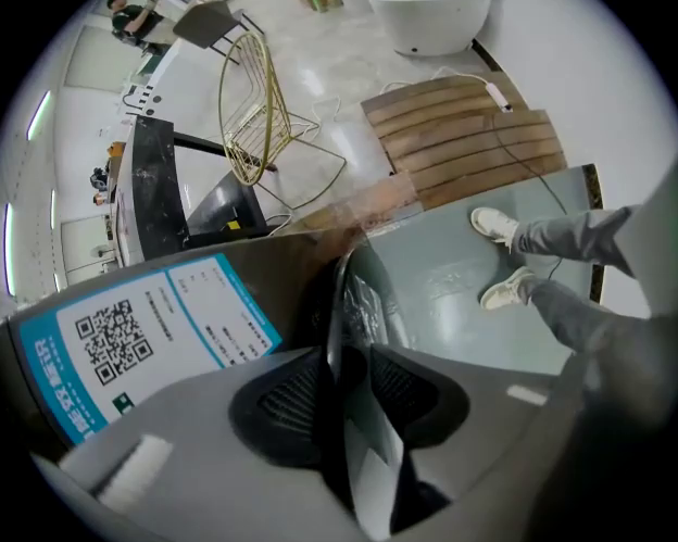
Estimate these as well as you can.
Q1. Which of the spot at pixel (337, 198) and the spot at pixel (236, 188) is the camera farther from?
A1. The spot at pixel (337, 198)

Q2. What's the 3D distance the spot at pixel (253, 338) to the spot at pixel (350, 145)?
A2. 40.4 inches

Q3. The spot at pixel (398, 186) and the spot at pixel (253, 338): which of them is farther from the lens?
A3. The spot at pixel (398, 186)

Q4. At what distance from the camera does the spot at pixel (236, 163) appear?
A4. 22.3 inches

Q5. Could you work out the distance between the spot at pixel (398, 186) and the spot at pixel (337, 198)?
A5. 17.0 inches

Q6. Give me the direct distance from the spot at pixel (384, 149) to the spot at pixel (236, 188).
A6. 30.6 inches

